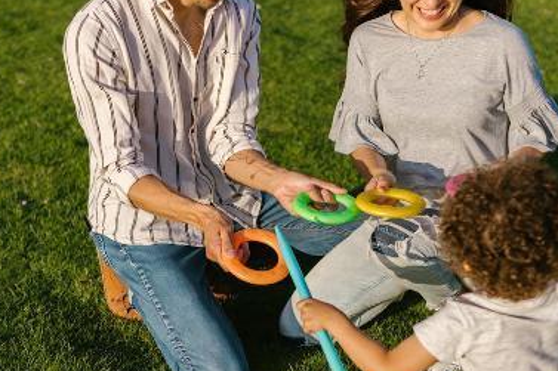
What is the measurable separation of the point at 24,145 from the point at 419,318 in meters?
3.12

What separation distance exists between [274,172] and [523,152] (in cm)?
104

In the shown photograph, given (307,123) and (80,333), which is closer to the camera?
(80,333)

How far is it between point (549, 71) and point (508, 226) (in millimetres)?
5311

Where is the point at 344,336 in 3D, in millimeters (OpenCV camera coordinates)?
(205, 474, 3215)

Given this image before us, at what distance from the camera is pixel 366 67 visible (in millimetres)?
4567

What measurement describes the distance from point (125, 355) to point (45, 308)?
540mm

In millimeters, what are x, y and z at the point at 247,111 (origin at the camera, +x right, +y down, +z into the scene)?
(-139, -332, 4576)

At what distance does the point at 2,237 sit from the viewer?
213 inches

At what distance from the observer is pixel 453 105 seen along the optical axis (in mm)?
4301

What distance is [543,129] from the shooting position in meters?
4.27

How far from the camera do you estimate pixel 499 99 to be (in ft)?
14.2

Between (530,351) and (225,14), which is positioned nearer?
(530,351)

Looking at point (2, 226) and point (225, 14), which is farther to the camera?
point (2, 226)

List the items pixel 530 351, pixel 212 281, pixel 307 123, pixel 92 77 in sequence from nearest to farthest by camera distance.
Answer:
1. pixel 530 351
2. pixel 92 77
3. pixel 212 281
4. pixel 307 123

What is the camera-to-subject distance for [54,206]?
18.9 feet

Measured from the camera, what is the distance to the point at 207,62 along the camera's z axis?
14.6 feet

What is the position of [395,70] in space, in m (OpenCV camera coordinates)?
(0.51, -0.50, 4.44)

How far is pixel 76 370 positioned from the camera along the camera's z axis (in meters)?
4.26

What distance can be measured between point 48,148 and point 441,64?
3125mm

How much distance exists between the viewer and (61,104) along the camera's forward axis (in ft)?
24.2

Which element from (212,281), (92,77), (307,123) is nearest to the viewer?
(92,77)

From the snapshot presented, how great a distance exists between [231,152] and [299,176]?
49 cm
